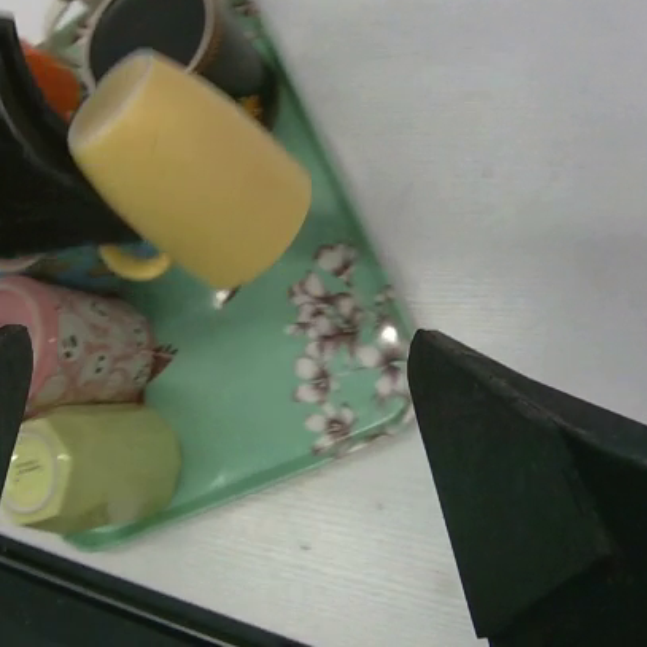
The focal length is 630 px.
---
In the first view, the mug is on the left.
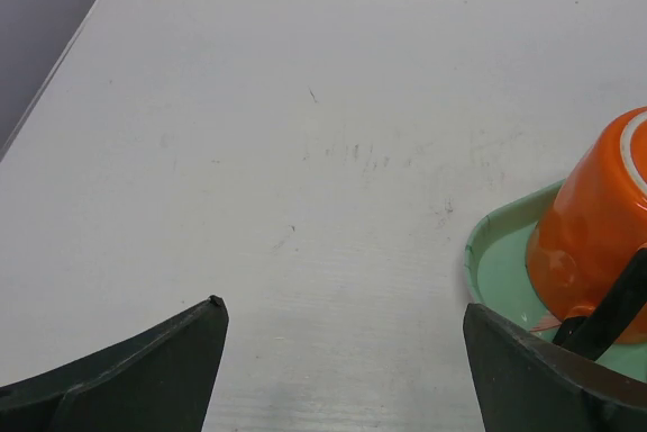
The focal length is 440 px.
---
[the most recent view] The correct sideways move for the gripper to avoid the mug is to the left.
